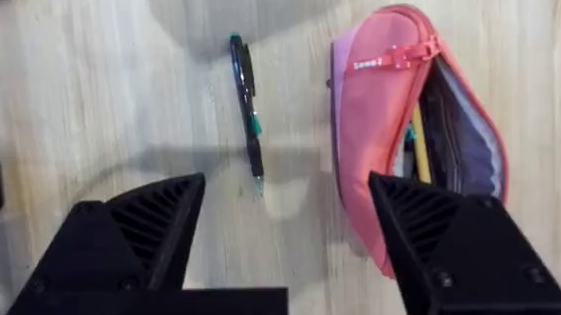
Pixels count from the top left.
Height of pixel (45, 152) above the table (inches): 0
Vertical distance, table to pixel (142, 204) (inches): 8
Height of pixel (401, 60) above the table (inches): 3
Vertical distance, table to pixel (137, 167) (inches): 0
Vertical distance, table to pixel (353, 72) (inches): 2
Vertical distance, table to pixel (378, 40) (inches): 2
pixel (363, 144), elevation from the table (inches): 2
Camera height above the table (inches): 13
